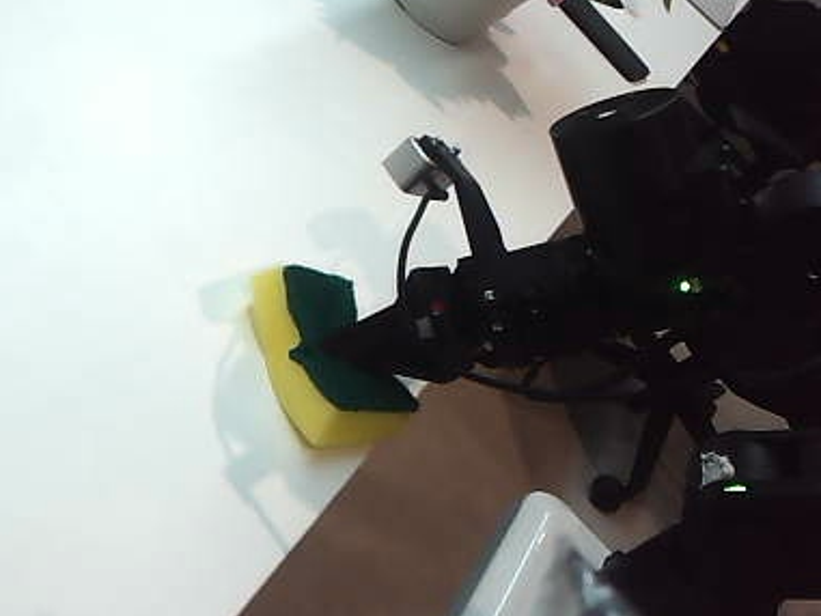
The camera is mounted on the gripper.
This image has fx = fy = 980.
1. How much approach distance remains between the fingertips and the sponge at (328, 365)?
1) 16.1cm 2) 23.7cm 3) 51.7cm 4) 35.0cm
4
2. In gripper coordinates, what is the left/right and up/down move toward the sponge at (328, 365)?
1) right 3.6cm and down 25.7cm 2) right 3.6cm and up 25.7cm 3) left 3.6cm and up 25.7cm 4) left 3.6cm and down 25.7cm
1
